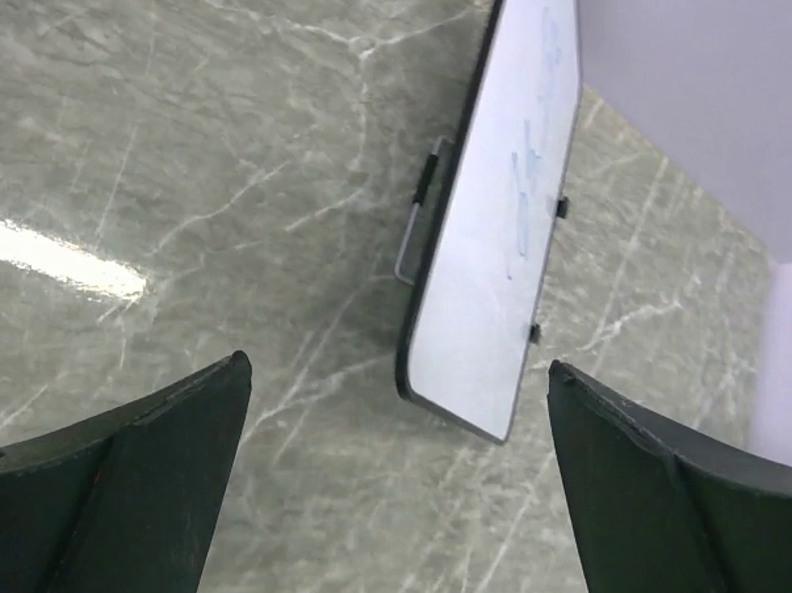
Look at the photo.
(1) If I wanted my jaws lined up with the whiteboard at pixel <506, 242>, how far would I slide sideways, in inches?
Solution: right: 2.6 in
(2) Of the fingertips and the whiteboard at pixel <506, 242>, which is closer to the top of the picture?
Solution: the whiteboard at pixel <506, 242>
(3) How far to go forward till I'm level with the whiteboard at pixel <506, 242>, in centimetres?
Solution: ~19.4 cm
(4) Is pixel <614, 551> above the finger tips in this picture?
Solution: no
